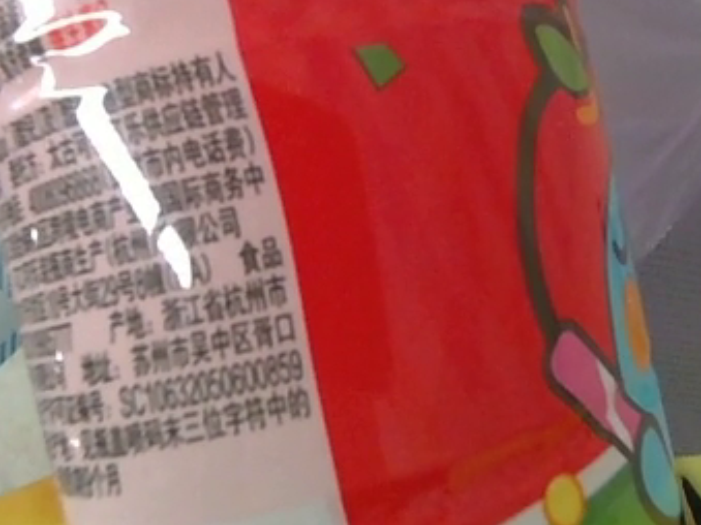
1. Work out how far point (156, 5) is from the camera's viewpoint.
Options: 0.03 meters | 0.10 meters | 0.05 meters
0.05 meters
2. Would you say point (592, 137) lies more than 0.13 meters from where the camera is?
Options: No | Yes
No
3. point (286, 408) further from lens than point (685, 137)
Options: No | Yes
No
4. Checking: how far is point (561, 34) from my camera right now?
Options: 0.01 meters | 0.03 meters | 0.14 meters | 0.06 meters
0.06 meters
